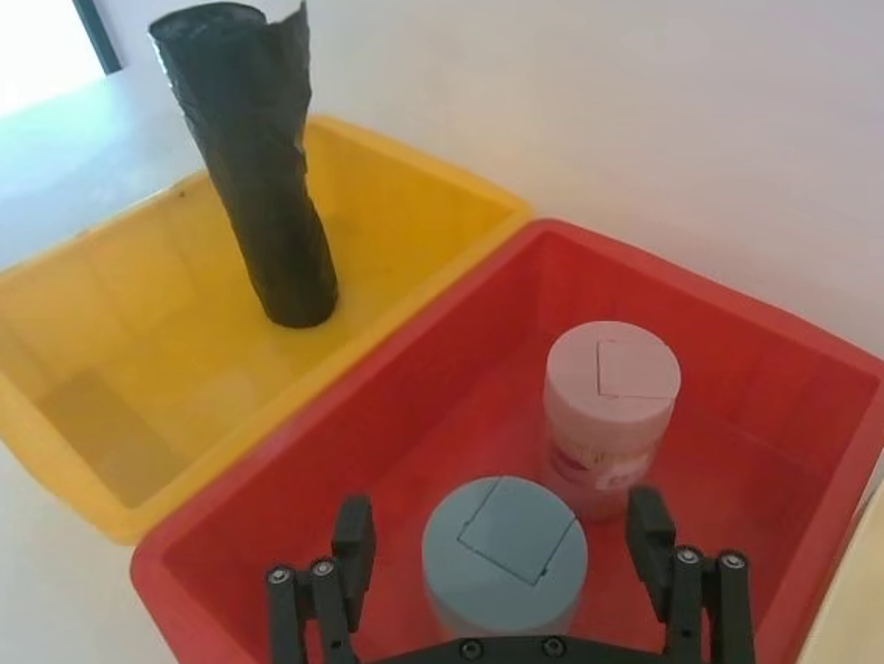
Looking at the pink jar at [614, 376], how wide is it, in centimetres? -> It measures about 4.3 cm.
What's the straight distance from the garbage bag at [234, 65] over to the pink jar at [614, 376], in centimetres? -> It's about 18.1 cm.
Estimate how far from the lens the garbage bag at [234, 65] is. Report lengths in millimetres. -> Somewhere near 226 mm.
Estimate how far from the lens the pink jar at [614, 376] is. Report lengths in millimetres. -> Looks like 218 mm.
